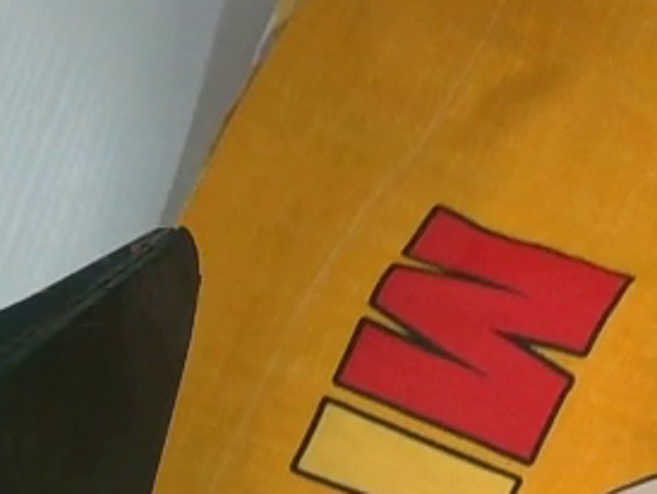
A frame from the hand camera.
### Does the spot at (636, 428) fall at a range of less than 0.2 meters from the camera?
no

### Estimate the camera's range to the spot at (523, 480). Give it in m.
0.324

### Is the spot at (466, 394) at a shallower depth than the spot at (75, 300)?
no

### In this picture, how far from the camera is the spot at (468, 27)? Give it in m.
0.283

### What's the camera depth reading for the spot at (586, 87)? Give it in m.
0.289

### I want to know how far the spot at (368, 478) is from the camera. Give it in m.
0.323

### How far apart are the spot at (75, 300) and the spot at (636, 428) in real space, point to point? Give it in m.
0.251

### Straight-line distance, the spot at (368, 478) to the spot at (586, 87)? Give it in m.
0.148

